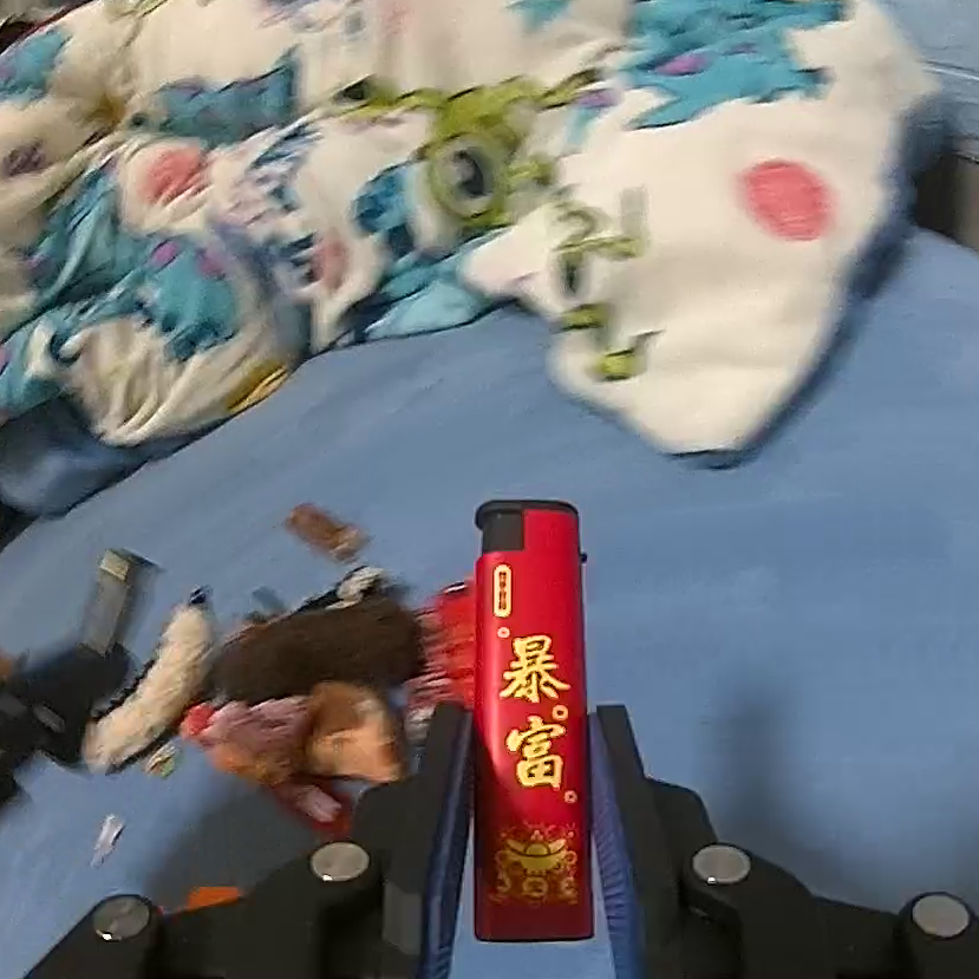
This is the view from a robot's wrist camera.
The real-world width of the red lighter is close to 1.9cm.
Weighing the red lighter against the cartoon-print quilt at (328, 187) for camera distance, the nearer is the red lighter.
